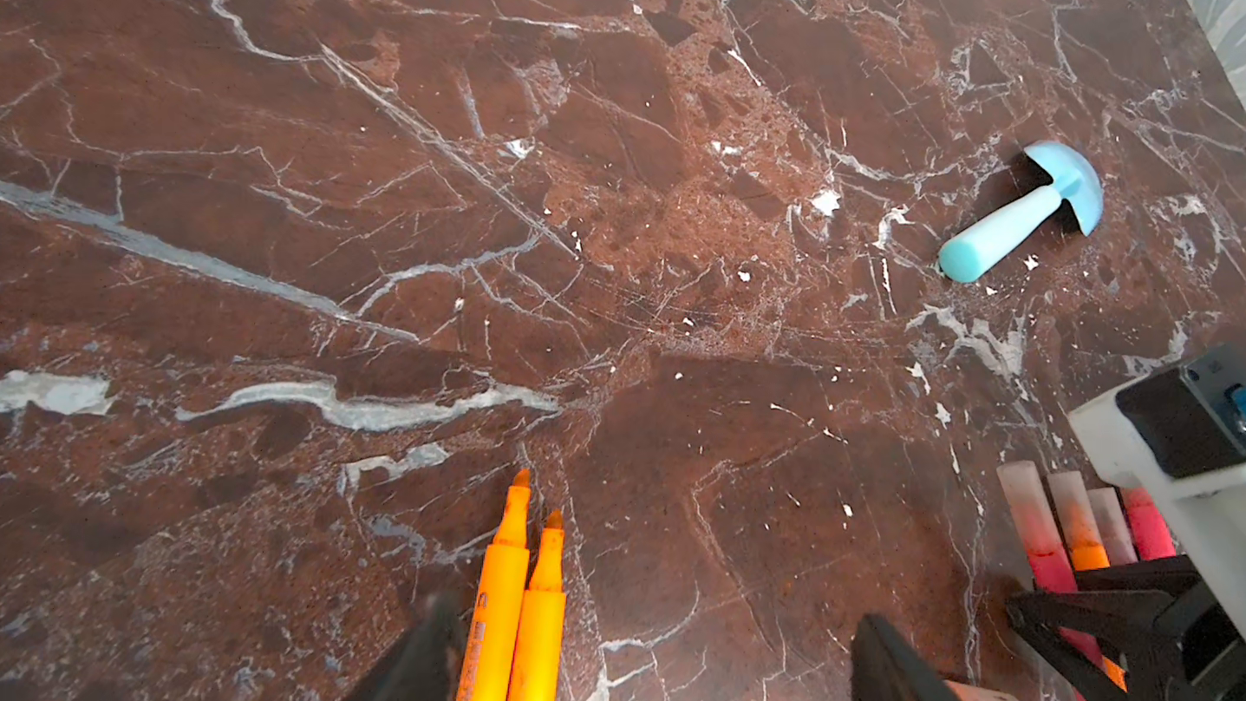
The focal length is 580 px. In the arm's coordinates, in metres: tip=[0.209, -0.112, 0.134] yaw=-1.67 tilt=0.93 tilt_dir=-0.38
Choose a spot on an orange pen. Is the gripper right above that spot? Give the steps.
Orange pen: pixel (483, 686)
Going straight down, the gripper lands at: (519, 624)
Offset right in the picture ≈ -0.010 m
Offset up in the picture ≈ -0.016 m
Picture right, in the arm's axes = (cos(yaw), sin(yaw)) = (cos(-1.67), sin(-1.67)) = (-0.099, -0.995)
Picture up, in the arm's axes = (-sin(yaw), cos(yaw)) = (0.995, -0.099)
Move = offset right · picture right + offset up · picture up = -0.010 · (-0.099, -0.995) + (-0.016) · (0.995, -0.099) = (-0.015, 0.012) m
Target = tip + move = (0.209, -0.112) + (-0.015, 0.012) = (0.194, -0.100) m
Length of the move = √((-0.015)² + 0.012²) = 0.019 m
Lined up (within 0.02 m)? 0.019 < 0.02, so yes
